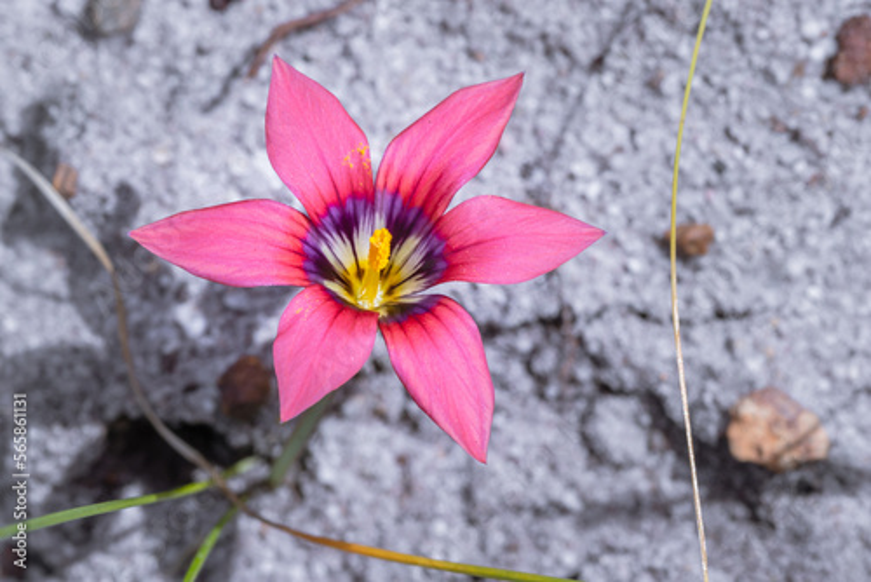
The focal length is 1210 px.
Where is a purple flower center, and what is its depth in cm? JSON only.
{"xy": [375, 253], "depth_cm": 9.6}
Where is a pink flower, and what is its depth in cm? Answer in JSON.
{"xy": [378, 246], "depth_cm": 9.5}
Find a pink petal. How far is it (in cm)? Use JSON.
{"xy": [234, 243], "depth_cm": 8.7}
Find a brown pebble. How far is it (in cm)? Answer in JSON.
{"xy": [776, 431], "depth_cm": 11.2}
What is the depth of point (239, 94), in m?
0.120
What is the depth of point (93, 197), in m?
0.117
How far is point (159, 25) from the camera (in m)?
0.121
